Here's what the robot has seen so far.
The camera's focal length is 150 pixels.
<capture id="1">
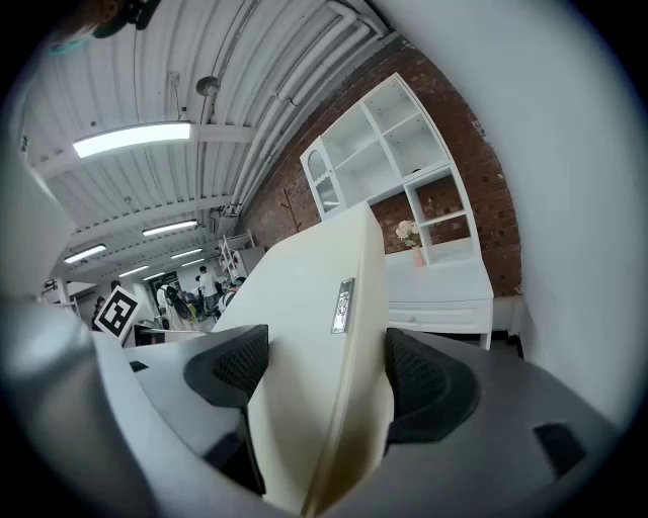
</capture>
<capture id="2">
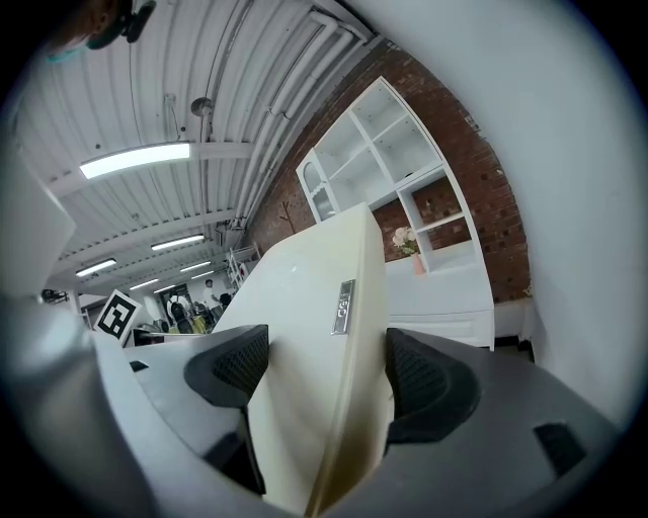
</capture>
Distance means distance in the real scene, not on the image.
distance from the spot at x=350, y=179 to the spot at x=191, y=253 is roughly 474.5 cm
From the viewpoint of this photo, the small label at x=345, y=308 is 9.0 cm away.
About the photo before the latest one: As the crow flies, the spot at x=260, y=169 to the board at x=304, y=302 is 264.5 cm.
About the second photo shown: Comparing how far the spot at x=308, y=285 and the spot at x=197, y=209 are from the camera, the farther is the spot at x=197, y=209.
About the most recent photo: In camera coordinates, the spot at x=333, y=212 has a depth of 114.3 cm.
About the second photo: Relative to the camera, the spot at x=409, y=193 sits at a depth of 87.7 cm.
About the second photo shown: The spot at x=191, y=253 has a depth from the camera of 359.4 cm.
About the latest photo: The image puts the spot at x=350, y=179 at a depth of 117.9 cm.
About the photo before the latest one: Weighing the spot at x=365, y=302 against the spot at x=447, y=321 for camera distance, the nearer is the spot at x=365, y=302.
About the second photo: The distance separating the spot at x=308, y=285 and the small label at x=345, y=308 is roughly 3.6 cm.
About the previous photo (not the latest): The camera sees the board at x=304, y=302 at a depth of 10.4 cm.
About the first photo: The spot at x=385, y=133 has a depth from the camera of 72.9 cm.
